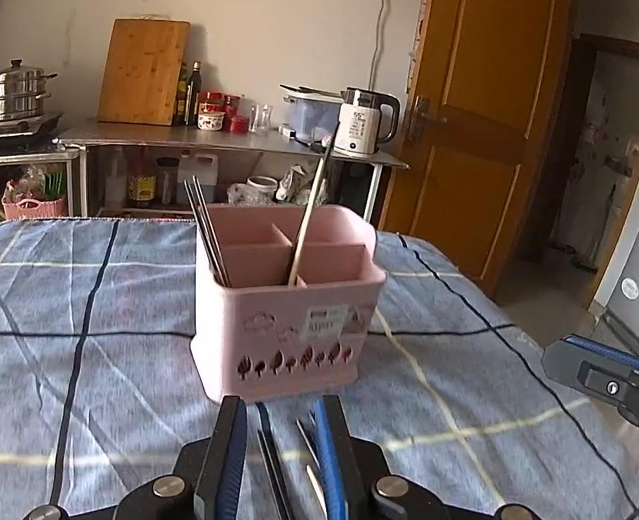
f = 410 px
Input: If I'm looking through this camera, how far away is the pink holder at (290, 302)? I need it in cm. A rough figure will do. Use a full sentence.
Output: Measured from the camera, the pink holder at (290, 302) is 31 centimeters away.
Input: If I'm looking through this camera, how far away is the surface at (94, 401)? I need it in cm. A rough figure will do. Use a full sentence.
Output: Measured from the camera, the surface at (94, 401) is 28 centimeters away.
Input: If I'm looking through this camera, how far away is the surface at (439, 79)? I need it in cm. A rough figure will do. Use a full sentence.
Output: Measured from the camera, the surface at (439, 79) is 145 centimeters away.
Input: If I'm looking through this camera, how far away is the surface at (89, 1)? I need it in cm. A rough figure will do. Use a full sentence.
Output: Measured from the camera, the surface at (89, 1) is 122 centimeters away.
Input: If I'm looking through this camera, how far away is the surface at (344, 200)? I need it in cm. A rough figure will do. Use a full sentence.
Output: Measured from the camera, the surface at (344, 200) is 178 centimeters away.
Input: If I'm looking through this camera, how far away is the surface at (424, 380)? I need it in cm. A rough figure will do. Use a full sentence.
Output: Measured from the camera, the surface at (424, 380) is 40 centimeters away.
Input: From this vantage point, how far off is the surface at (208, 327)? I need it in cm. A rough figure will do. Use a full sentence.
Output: From the viewpoint of this photo, the surface at (208, 327) is 33 centimeters away.
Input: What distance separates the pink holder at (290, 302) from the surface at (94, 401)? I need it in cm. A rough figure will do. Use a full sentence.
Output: From the pink holder at (290, 302) to the surface at (94, 401) it is 18 centimeters.
